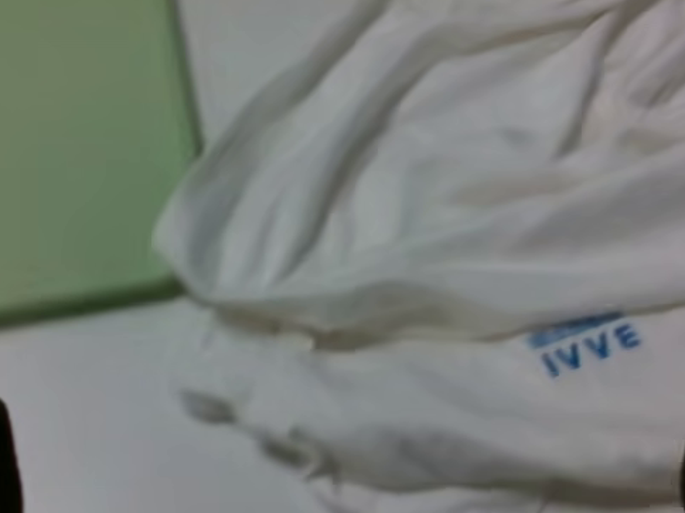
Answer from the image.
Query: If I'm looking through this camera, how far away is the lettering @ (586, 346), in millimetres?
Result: It's 387 millimetres away.
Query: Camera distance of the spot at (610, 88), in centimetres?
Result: It's 47.3 centimetres away.
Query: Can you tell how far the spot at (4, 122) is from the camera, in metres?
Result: Approximately 0.430 metres.
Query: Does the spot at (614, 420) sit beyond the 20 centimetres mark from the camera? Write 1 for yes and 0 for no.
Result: 1
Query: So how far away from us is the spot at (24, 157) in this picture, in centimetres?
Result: Depth: 42.0 centimetres.
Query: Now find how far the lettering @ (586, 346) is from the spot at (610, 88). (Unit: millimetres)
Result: Looks like 161 millimetres.
